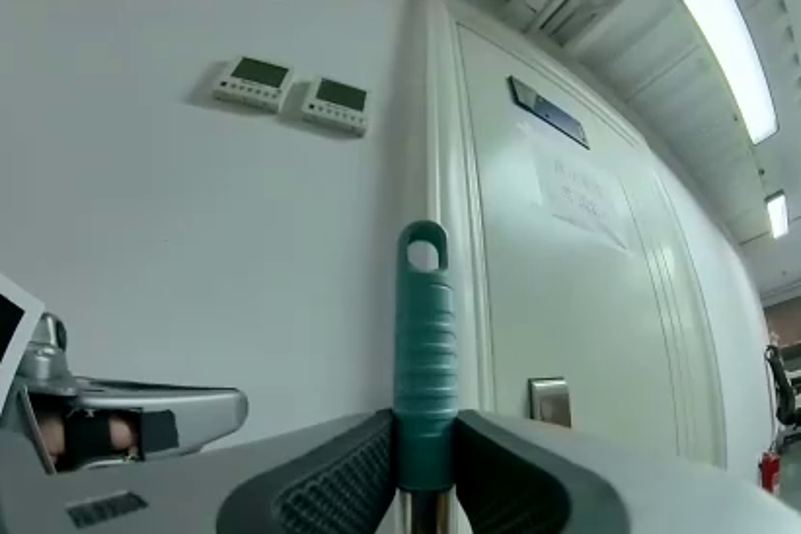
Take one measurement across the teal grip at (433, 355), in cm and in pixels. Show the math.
Real size ≈ 2.2 cm
Endpoints: (394, 355), (457, 355)
Size in the image = 457 − 394 = 63 px
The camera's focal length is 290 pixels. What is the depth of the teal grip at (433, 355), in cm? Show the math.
Distance = focal length × real size ÷ size in the image = 290 × 2.2 ÷ 63 = 10.1 cm
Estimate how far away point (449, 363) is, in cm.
10.0
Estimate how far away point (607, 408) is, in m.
0.425
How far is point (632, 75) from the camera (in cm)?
131.9
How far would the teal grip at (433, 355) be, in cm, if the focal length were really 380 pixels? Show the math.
Distance = focal length × real size ÷ size in the image = 380 × 2.2 ÷ 63 = 13.3 cm
